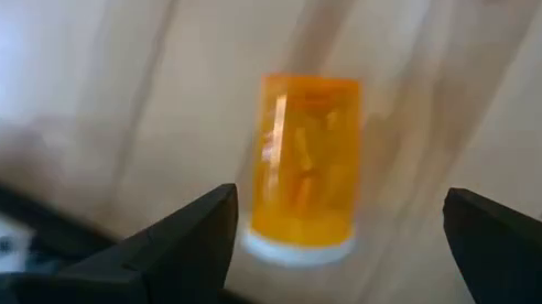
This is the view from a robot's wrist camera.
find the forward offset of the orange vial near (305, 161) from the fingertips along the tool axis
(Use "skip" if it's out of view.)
roughly 0.028 m
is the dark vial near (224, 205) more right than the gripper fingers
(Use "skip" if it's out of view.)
skip
